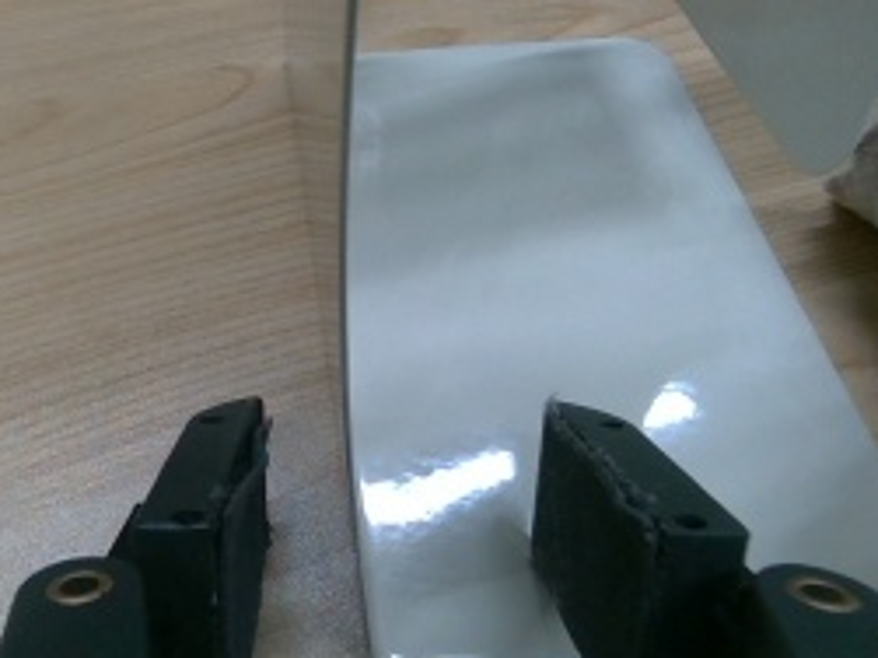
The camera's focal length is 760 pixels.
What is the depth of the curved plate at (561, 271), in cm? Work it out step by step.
Actual span ≈ 8.3 cm
Opposite edges: (348, 375), (802, 318)
Span in the image = √((802 - 348)² + (375 - 318)²) = 458 px
Distance from the camera = focal length · actual span / span in the image = 760 · 8.3 / 458 = 13.8 cm
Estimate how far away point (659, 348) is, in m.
0.131
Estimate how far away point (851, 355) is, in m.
0.132
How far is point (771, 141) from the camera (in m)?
0.161
